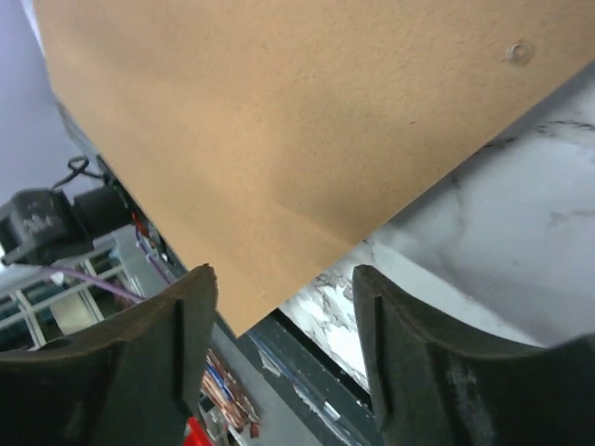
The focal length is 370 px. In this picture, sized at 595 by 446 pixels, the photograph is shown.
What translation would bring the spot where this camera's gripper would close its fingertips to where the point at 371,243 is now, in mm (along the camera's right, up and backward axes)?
(40, 11, -23)

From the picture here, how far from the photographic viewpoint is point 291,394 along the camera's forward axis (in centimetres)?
34.9

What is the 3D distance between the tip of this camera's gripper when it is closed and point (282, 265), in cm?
6.1

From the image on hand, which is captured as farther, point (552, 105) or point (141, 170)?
point (141, 170)

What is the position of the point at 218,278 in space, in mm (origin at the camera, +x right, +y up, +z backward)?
(-65, -43, -295)

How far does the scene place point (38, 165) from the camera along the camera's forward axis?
67.6cm

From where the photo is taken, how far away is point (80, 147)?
649 mm

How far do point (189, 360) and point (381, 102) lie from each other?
0.099 m

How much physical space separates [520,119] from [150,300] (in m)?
0.116

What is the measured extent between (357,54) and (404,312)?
7.8 centimetres

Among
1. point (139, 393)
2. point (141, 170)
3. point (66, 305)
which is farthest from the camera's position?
point (66, 305)

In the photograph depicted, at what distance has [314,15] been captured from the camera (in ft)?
0.386

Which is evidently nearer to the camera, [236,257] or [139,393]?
[139,393]

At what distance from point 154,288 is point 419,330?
680 millimetres

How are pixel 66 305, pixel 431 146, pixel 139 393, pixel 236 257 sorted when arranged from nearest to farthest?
pixel 139 393 < pixel 431 146 < pixel 236 257 < pixel 66 305

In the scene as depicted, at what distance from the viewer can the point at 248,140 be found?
0.569 ft

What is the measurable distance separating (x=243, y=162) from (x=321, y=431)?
0.271 m

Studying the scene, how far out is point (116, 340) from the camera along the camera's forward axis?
0.244 feet

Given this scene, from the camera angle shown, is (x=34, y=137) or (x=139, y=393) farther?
(x=34, y=137)

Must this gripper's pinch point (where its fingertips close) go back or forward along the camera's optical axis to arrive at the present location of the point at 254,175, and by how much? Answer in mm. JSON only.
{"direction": "forward", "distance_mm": 35}

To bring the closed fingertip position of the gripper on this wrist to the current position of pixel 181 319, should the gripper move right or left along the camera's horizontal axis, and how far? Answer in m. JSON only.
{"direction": "left", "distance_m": 0.028}

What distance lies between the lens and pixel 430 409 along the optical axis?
0.217 ft

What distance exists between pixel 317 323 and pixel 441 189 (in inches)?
5.84

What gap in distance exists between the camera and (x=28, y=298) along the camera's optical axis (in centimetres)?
245.6

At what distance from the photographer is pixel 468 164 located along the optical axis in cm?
11.8

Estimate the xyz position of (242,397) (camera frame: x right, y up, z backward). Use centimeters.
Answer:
(-7.9, -23.6, -49.8)

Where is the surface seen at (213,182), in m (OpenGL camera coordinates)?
(-0.053, 0.026, -0.222)
